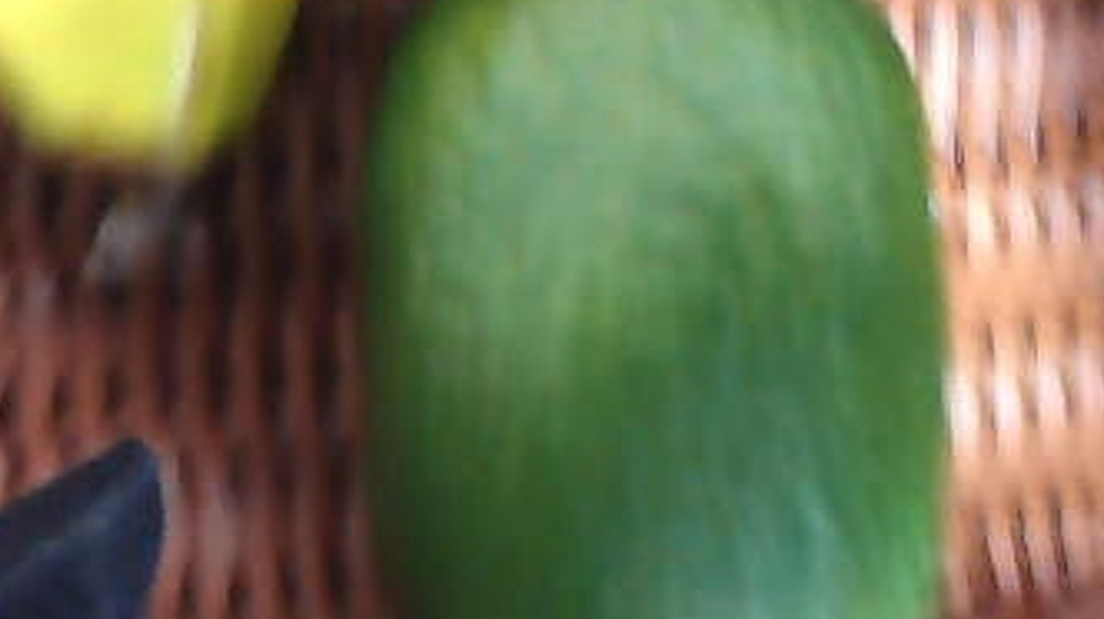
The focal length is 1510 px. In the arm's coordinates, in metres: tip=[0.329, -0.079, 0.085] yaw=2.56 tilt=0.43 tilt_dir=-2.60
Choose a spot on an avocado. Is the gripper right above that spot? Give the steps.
Avocado: at (653, 344)
Going straight down, the gripper lands at: (738, 473)
Gap right in the image ≈ -0.008 m
Gap up in the image ≈ 0.012 m
Image right, in the arm's axes = (cos(yaw), sin(yaw)) = (cos(2.56), sin(2.56)) = (-0.836, 0.549)
Image up, in the arm's axes = (-sin(yaw), cos(yaw)) = (-0.549, -0.836)
Move = gap right × image right + gap up × image up = -0.008 × (-0.836, 0.549) + 0.012 × (-0.549, -0.836) = (0.000, -0.014) m
Target = tip + move = (0.329, -0.079) + (0.000, -0.014) = (0.329, -0.093) m
Distance to move = √(0.000² + (-0.014)²) = 0.014 m
Lined up (within 0.02 m)? 0.014 < 0.02, so yes
